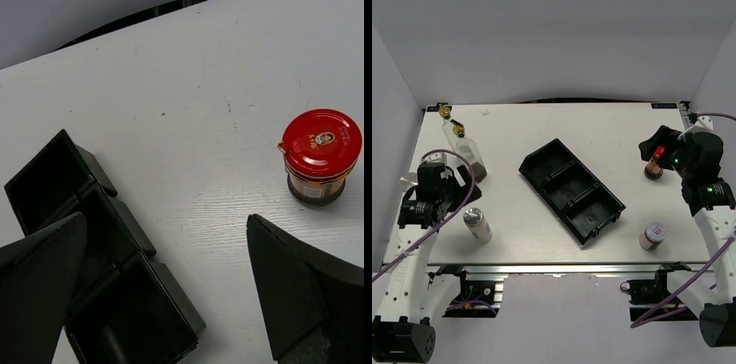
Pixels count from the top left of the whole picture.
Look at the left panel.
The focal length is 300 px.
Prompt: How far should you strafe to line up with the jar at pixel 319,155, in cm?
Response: 12.9 cm right

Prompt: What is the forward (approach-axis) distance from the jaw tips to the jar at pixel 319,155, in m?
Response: 0.104 m

